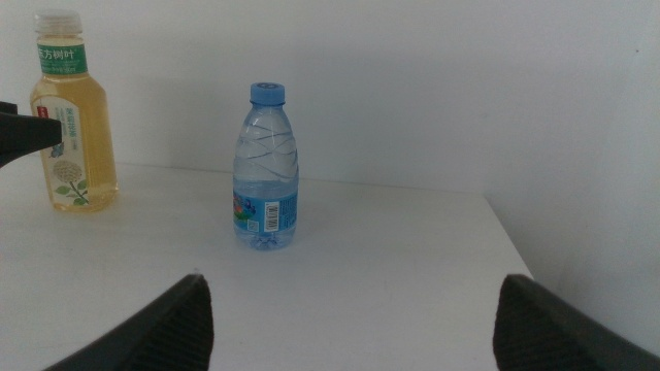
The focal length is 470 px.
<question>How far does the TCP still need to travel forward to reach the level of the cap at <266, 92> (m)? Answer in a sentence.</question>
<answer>Counting only the direction the gripper points, the cap at <266, 92> is ahead of the jaw tips by 0.325 m.</answer>
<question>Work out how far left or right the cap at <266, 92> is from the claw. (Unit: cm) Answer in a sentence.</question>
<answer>The side offset from the fingertips to the cap at <266, 92> works out to 6.6 cm to the left.</answer>
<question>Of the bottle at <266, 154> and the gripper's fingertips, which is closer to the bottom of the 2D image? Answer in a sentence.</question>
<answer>The gripper's fingertips are nearer the bottom of the 2D image than the bottle at <266, 154>.</answer>
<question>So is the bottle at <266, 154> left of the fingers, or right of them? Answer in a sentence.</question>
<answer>To reach the bottle at <266, 154>, the hand has to go left.</answer>
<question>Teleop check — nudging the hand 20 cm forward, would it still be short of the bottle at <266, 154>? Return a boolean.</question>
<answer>True</answer>
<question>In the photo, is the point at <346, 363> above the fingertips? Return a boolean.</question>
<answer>False.</answer>
